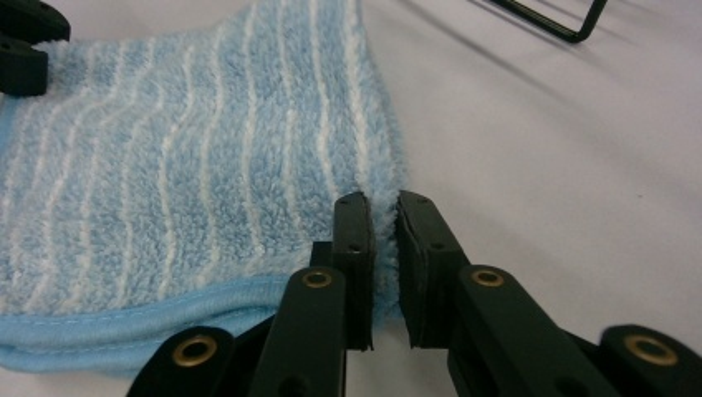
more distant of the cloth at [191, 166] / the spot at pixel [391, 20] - The spot at pixel [391, 20]
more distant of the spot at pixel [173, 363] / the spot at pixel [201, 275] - The spot at pixel [201, 275]
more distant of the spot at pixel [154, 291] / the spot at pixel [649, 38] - The spot at pixel [649, 38]
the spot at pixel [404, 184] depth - 4.9 in
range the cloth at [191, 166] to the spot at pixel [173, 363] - 3.4 in
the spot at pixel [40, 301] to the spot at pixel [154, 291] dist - 1.3 in
